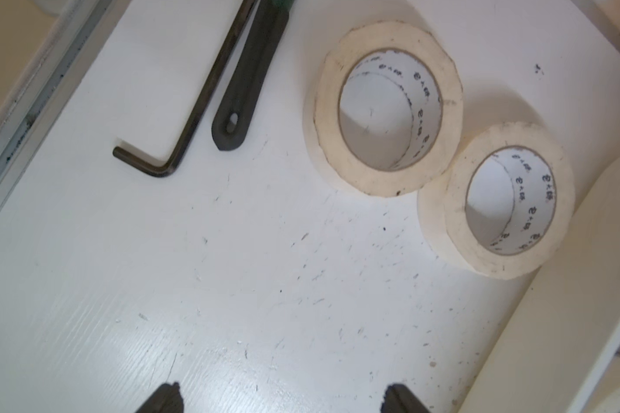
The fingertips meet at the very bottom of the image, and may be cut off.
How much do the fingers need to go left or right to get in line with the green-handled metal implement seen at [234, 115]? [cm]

left by 3.8 cm

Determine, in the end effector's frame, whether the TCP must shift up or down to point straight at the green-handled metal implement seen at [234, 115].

up

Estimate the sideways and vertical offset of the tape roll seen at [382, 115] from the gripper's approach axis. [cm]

right by 8.4 cm / up by 6.0 cm

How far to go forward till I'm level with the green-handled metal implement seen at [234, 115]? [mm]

180 mm

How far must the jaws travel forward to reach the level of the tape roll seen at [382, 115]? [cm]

20.0 cm

